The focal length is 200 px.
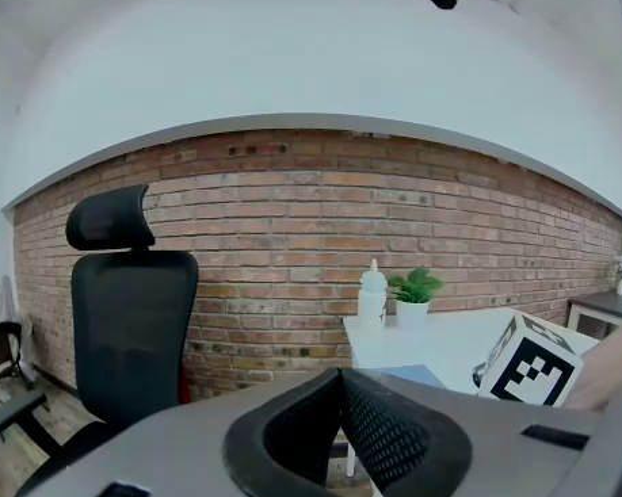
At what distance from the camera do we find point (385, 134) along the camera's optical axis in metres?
0.74

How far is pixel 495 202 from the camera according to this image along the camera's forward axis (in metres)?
0.71

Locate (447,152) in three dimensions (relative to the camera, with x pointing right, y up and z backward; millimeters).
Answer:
(568, 430, -724)

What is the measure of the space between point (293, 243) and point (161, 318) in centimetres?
48.6

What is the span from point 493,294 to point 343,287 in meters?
0.73

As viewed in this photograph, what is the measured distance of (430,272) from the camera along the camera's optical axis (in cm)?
72.8

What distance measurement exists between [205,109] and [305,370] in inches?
41.70

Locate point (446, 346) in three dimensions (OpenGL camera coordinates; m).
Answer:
(0.378, -0.272, -0.456)

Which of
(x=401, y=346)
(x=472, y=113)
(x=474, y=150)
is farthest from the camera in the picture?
(x=474, y=150)

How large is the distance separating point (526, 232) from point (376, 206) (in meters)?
0.83

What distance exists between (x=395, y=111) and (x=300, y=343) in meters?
0.92

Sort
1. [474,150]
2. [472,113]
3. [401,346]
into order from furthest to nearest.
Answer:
1. [474,150]
2. [472,113]
3. [401,346]

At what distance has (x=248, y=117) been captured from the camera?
2.083 ft

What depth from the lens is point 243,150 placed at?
76.8 cm

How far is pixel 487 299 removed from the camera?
0.71 m

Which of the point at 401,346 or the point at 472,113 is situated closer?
the point at 401,346

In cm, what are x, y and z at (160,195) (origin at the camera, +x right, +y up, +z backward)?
(-64.5, 23.5, -79.0)

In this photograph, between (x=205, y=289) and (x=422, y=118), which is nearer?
(x=422, y=118)

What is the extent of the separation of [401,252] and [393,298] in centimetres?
18.2

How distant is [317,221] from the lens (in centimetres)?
75.0

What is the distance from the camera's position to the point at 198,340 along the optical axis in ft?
2.57

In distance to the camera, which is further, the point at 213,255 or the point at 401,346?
the point at 213,255

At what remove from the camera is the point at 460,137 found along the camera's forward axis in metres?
0.61
